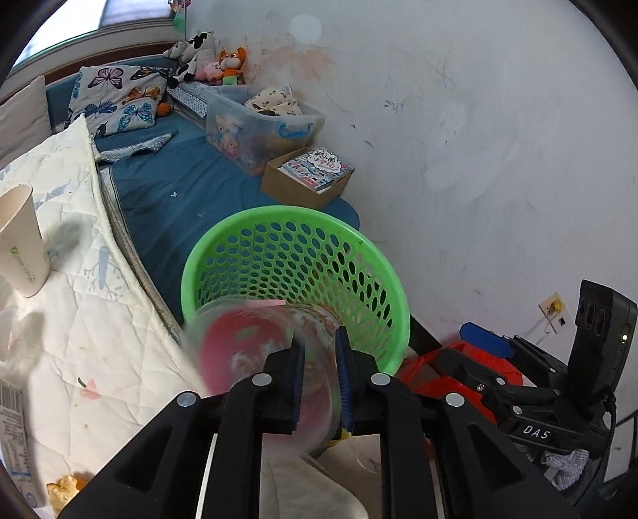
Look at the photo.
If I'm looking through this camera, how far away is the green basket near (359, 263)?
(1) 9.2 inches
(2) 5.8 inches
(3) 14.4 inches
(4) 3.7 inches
(3)
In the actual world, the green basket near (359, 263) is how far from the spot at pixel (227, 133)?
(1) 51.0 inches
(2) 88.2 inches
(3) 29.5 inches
(3)
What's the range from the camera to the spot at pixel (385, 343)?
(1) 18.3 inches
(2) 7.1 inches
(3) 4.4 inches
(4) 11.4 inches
(4)
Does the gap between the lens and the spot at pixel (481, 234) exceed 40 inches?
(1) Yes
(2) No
(2)
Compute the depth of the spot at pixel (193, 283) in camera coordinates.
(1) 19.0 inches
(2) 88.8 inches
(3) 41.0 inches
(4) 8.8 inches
(4)
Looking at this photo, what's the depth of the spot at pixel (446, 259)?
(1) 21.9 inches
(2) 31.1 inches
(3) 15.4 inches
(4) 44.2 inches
(2)
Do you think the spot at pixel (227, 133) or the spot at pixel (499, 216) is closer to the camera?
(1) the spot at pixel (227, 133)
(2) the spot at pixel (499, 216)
(2)
